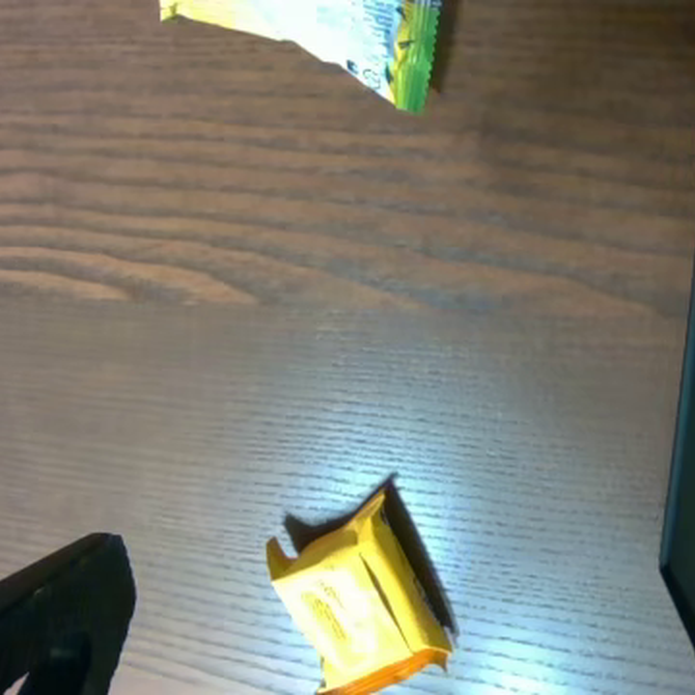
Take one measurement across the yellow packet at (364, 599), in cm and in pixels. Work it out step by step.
Real size ≈ 5.0 cm
Edges: (299, 629), (416, 577)
Size in pixels = √((416 - 299)² + (629 - 577)²) = 128 px
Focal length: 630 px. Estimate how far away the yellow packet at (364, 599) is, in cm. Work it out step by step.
Distance = focal length · real size / size in pixels = 630 · 5.0 / 128 = 24.6 cm
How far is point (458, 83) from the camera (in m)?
0.242
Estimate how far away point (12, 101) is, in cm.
27.5
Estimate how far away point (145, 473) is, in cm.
28.5
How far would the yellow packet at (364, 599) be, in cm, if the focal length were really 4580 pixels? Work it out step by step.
Distance = focal length · real size / size in pixels = 4580 · 5.0 / 128 = 178.9 cm
